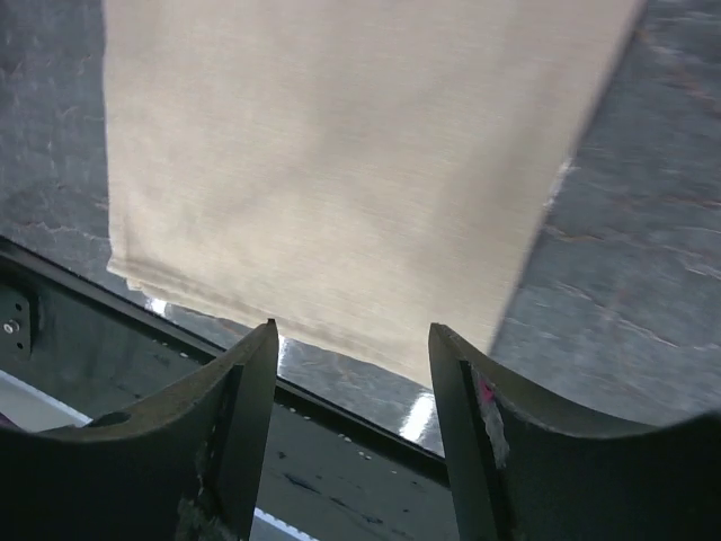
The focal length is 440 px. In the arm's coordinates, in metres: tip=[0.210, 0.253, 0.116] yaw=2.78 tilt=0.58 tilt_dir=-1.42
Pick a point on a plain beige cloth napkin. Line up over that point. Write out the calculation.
Plain beige cloth napkin: at (334, 168)
Going straight down, the gripper lands at: (411, 244)
Gap right in the image ≈ -0.043 m
Gap up in the image ≈ 0.039 m
Image right, in the arm's axes = (cos(yaw), sin(yaw)) = (cos(2.78), sin(2.78)) = (-0.935, 0.354)
Image up, in the arm's axes = (-sin(yaw), cos(yaw)) = (-0.354, -0.935)
Move = gap right * image right + gap up * image up = -0.043 * (-0.935, 0.354) + 0.039 * (-0.354, -0.935) = (0.026, -0.052) m
Goal = tip + move = (0.210, 0.253) + (0.026, -0.052) = (0.236, 0.201) m
Distance to move = sqrt(0.026^2 + (-0.052)^2) = 0.058 m
Lined up already (within 0.02 m)? 0.058 >= 0.02, so no
